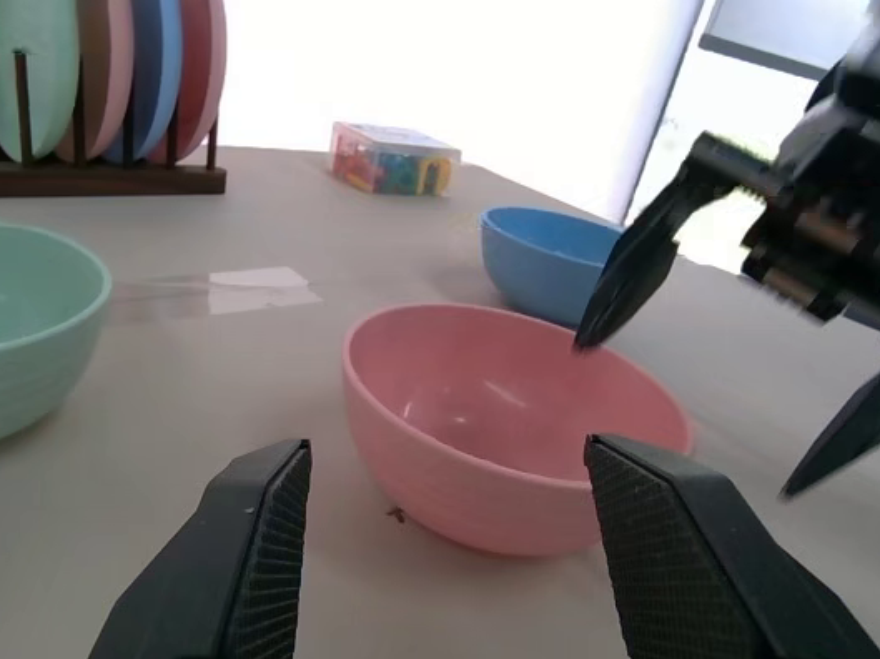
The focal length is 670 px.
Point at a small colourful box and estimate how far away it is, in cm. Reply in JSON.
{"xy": [378, 158], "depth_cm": 68.7}
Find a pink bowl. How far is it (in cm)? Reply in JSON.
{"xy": [473, 406], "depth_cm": 30.9}
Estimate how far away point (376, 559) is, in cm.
22.5
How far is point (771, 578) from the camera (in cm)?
6.3
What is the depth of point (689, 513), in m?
0.07
